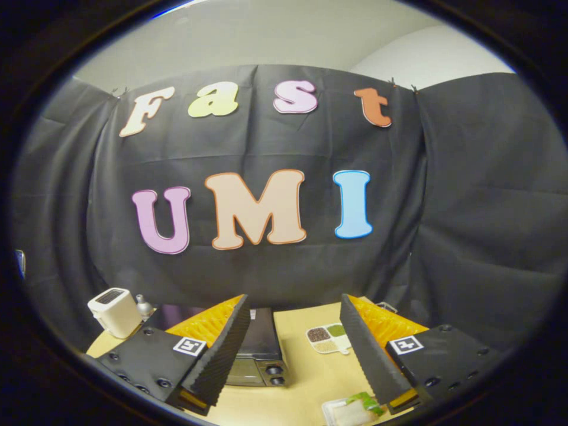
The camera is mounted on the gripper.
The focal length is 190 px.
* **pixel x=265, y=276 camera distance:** 72.4 cm
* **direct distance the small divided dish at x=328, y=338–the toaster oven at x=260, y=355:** 34.6 cm
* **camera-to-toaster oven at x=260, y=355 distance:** 26.7 cm
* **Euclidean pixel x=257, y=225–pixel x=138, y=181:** 58.5 cm
